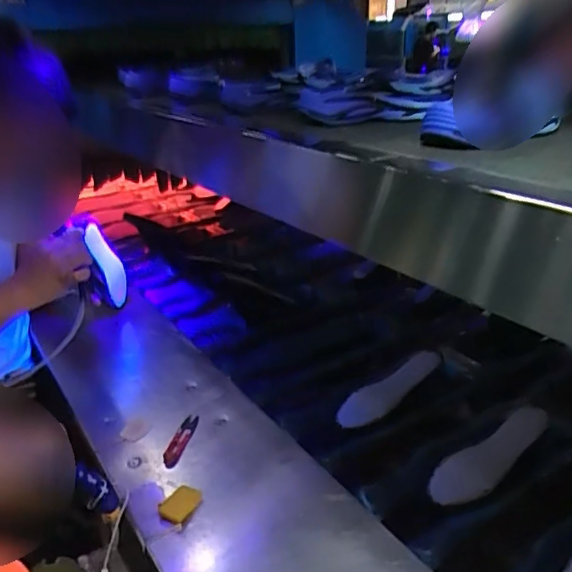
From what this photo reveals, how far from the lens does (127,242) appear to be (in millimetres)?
1782

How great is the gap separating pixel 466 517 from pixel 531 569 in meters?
0.104

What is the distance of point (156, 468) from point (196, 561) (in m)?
0.153

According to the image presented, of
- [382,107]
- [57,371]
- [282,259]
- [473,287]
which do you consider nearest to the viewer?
[473,287]

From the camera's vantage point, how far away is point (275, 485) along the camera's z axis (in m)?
0.716

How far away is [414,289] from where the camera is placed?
123.8 centimetres

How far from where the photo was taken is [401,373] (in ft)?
3.037

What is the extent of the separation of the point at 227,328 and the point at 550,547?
738 millimetres

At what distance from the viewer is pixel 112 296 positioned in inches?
44.17

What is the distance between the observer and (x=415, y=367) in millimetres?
928

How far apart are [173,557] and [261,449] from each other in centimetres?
18.8

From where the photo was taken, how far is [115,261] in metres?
1.132

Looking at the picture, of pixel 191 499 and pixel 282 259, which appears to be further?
pixel 282 259

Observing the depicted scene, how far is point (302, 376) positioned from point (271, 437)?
279mm

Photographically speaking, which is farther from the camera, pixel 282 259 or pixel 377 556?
pixel 282 259

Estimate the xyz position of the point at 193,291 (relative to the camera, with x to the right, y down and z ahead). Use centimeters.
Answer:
(-21.7, 1.2, 128.1)

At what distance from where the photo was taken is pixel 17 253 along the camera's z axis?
1.006 metres

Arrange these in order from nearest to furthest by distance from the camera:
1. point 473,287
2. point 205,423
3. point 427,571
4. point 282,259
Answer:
point 473,287
point 427,571
point 205,423
point 282,259

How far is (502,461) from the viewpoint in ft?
2.440

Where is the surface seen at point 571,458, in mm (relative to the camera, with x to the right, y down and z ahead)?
(414, 250, 796)

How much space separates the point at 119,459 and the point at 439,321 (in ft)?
2.380

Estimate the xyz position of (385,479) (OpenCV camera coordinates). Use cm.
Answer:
(13.9, 27.2, 77.3)

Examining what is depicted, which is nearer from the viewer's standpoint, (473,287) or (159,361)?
(473,287)
